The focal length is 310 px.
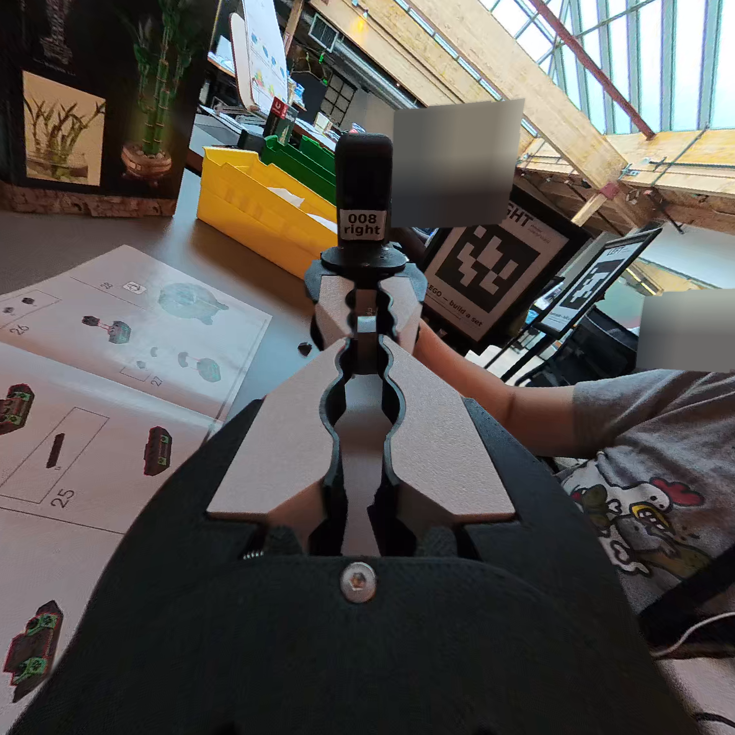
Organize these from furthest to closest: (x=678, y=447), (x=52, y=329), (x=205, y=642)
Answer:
(x=678, y=447) > (x=52, y=329) > (x=205, y=642)

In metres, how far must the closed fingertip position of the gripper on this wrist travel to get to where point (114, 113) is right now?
0.390

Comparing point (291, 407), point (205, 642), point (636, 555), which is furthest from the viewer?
point (636, 555)

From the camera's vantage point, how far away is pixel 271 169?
0.612m

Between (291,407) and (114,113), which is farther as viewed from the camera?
(114,113)

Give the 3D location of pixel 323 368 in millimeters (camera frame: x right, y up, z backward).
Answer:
(-16, 0, -109)

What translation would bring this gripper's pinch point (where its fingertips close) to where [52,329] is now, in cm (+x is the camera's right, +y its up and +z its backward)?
(-23.2, 1.3, -7.4)

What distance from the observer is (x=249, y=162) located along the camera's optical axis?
1.961 feet

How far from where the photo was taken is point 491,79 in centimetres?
497.1

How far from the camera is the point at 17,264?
10.07 inches

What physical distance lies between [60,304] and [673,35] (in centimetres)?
781.1

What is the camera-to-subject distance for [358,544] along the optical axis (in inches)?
9.50

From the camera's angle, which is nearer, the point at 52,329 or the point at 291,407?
the point at 291,407

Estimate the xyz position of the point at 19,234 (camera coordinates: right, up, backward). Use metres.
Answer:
(-0.315, 0.120, -0.279)

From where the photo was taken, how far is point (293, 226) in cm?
48.7

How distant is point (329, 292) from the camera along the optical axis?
21.8 cm

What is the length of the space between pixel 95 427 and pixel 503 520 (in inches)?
9.24

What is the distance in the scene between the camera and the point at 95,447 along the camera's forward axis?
0.607 ft

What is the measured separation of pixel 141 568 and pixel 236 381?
253 mm

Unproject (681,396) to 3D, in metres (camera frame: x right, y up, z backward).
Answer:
(0.338, -0.031, -0.332)

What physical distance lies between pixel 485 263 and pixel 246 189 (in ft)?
1.561

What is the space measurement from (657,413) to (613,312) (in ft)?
19.211

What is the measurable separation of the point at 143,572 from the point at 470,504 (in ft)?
0.208

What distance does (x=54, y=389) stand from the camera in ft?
0.630

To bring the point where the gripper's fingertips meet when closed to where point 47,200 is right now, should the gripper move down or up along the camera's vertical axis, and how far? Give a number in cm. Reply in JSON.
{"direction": "up", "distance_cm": 15.4}

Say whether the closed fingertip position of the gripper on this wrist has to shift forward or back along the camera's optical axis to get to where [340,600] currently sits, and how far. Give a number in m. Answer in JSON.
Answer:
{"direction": "back", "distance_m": 0.104}
